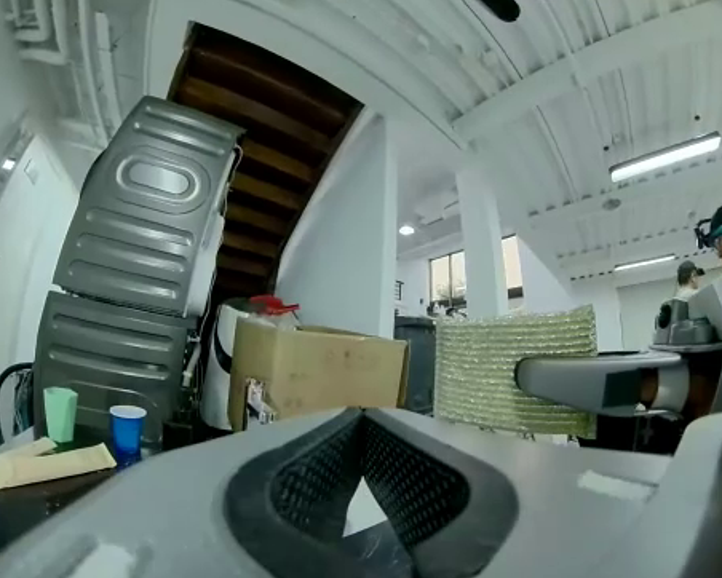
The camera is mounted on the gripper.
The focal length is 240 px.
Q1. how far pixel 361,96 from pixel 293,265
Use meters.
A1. 1.48

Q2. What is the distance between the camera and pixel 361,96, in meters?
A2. 1.31

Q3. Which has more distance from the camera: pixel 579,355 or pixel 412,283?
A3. pixel 412,283

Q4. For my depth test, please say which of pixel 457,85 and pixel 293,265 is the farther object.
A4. pixel 293,265

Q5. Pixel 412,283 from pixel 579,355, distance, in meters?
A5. 5.08

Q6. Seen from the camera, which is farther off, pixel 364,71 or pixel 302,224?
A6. pixel 302,224

